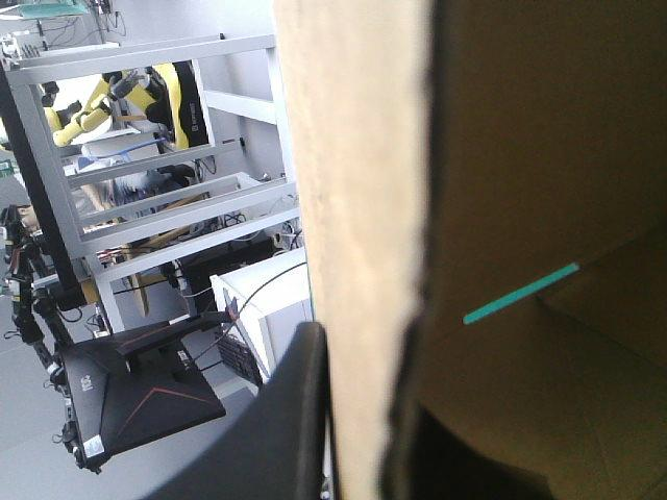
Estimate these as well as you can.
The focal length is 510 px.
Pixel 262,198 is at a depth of 7 ft.
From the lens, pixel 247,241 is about 8 ft away.
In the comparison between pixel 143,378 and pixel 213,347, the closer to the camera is pixel 143,378.
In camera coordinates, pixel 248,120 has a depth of 9 ft.
